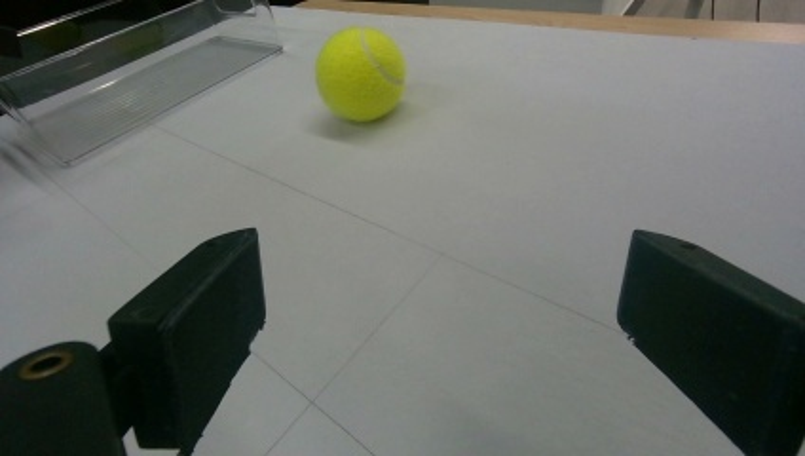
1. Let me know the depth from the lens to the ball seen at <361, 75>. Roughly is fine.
Around 11 in.
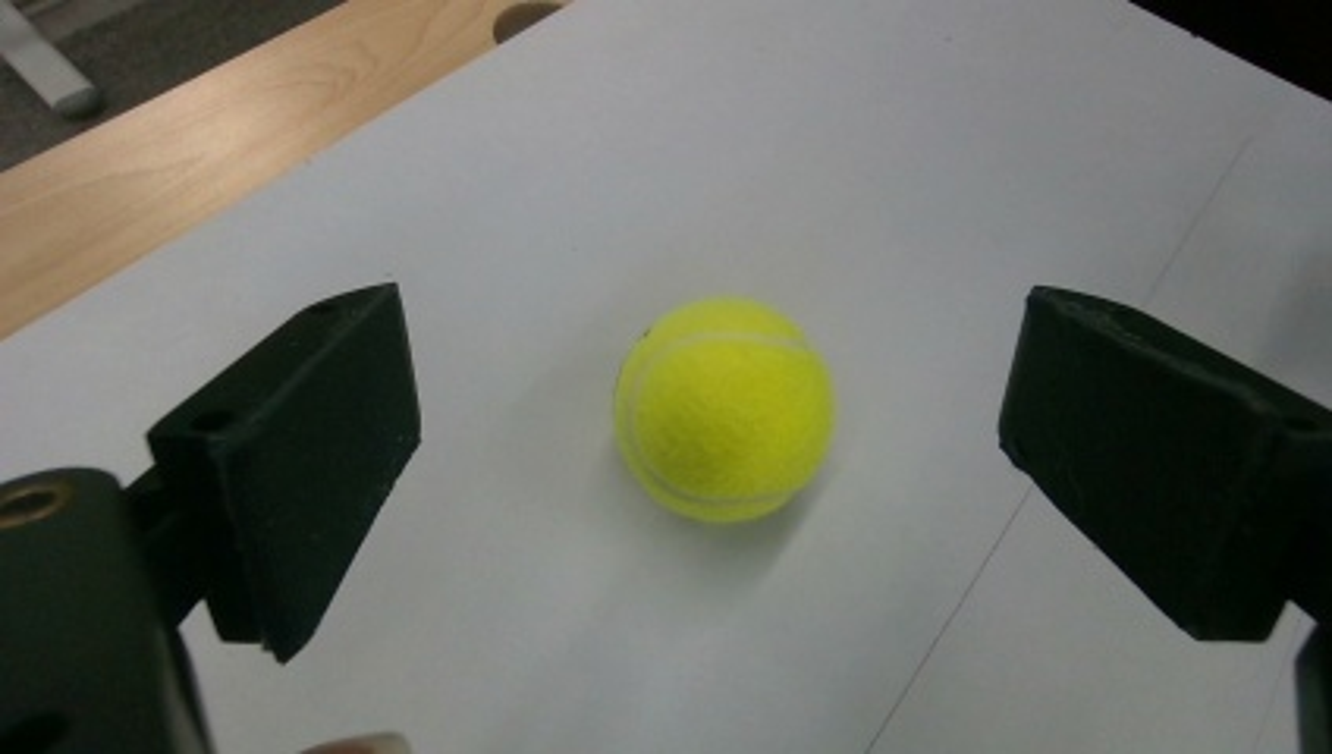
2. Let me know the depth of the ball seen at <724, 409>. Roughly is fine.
Around 7 in.
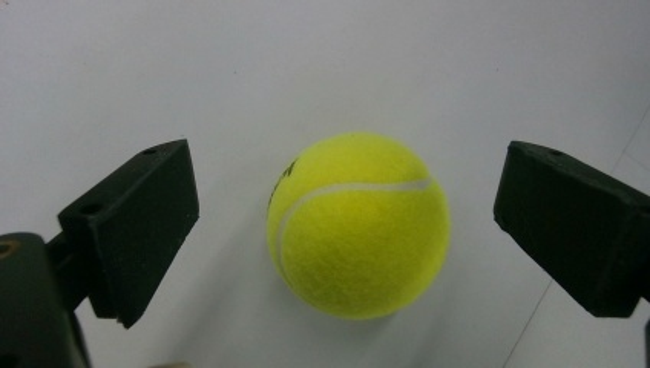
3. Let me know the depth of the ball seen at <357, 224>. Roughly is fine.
Around 4 in.
